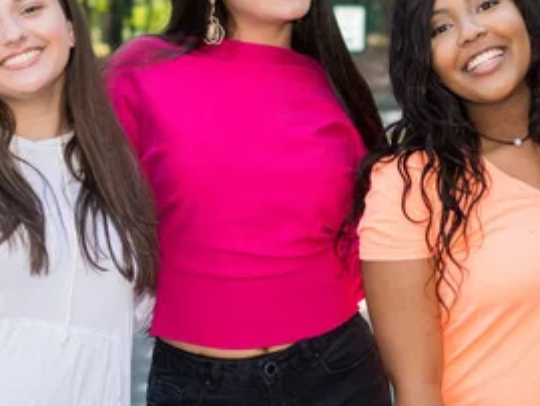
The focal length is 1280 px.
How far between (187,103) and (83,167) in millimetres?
405

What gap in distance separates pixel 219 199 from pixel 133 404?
12.9 ft

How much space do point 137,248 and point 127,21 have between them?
4346 cm

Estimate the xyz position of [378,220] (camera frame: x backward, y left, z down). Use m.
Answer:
(-2.54, -0.21, 0.03)

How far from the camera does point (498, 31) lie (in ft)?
8.78

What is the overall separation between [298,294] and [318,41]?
2.38 feet

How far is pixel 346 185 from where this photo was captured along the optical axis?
2.95 meters

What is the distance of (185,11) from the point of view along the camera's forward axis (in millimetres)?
3158

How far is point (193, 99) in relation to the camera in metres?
3.01

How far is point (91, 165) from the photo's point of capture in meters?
2.67

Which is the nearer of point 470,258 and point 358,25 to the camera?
point 470,258

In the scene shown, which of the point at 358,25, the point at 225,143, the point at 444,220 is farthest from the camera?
the point at 358,25

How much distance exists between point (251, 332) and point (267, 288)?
11 centimetres

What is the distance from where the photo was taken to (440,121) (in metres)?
2.65

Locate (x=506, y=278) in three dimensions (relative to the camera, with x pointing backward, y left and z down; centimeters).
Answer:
(-249, -46, 15)

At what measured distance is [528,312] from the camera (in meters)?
2.52

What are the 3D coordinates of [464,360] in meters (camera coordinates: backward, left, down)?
(-2.58, -0.39, 0.31)

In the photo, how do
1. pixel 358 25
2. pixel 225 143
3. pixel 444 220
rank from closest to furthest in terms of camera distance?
pixel 444 220 < pixel 225 143 < pixel 358 25

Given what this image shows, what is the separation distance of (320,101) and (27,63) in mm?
782

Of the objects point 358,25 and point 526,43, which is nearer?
point 526,43

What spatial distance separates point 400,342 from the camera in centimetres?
252

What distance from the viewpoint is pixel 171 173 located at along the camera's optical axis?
290cm

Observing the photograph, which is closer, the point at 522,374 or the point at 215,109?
the point at 522,374
